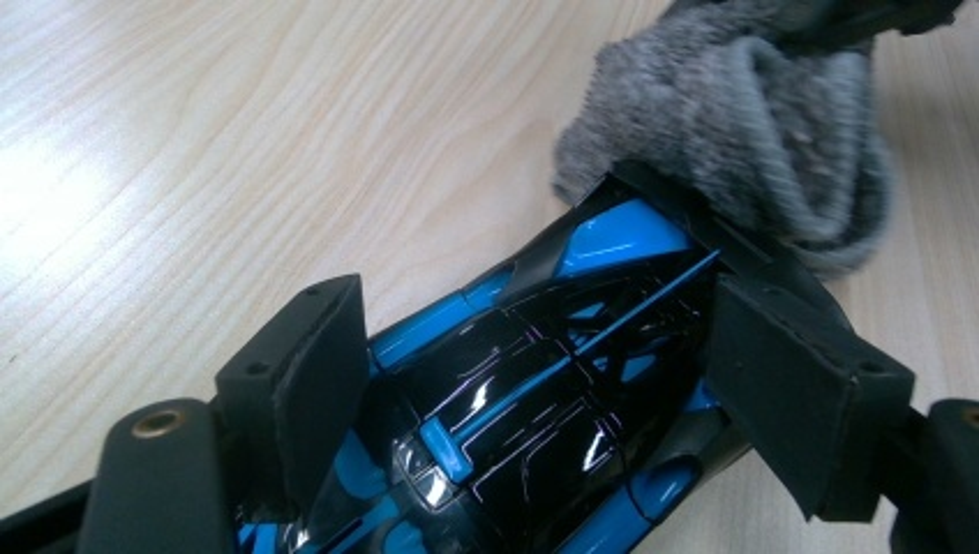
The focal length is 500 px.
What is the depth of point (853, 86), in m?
0.114
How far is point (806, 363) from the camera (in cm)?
6.7
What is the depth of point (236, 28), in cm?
21.7
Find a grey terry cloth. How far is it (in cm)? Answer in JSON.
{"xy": [746, 118], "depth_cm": 11.2}
